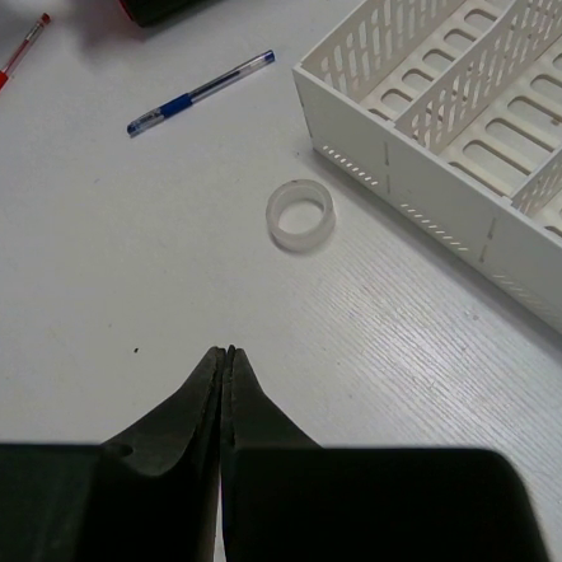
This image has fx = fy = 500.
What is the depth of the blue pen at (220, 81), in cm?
45.8
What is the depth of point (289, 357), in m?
0.358
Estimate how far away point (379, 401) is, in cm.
33.0
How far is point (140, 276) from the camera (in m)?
0.415
